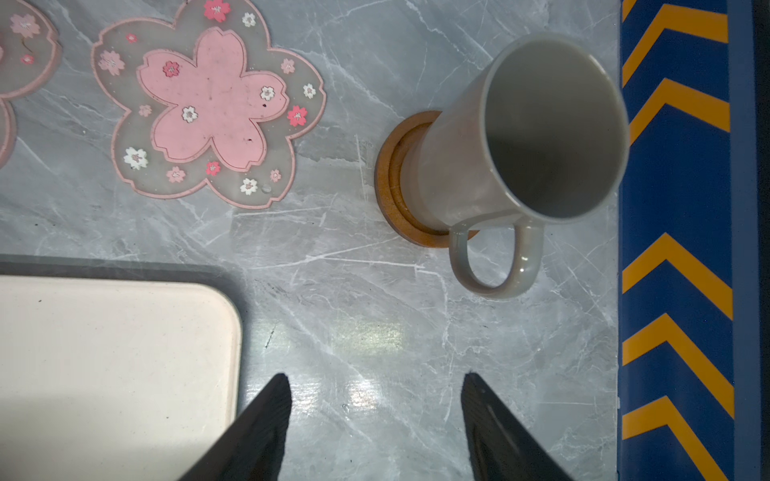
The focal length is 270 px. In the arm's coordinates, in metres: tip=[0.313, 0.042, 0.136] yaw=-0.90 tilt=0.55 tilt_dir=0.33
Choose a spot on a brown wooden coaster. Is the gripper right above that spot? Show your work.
Brown wooden coaster: pixel (391, 183)
Going straight down, the gripper lands at: (341, 307)
Gap right in the picture ≈ 0.040 m
Gap up in the picture ≈ 0.094 m
Picture right, in the arm's axes = (cos(yaw), sin(yaw)) = (cos(-0.90), sin(-0.90)) = (0.622, -0.783)
Picture up, in the arm's axes = (-sin(yaw), cos(yaw)) = (0.783, 0.622)
Move = gap right × picture right + gap up × picture up = 0.040 × (0.622, -0.783) + 0.094 × (0.783, 0.622) = (0.098, 0.027) m
Goal = tip + move = (0.313, 0.042) + (0.098, 0.027) = (0.411, 0.069) m
Length of the move = √(0.098² + 0.027²) = 0.102 m
Lined up (within 0.02 m)? 0.102 ≥ 0.02, so no
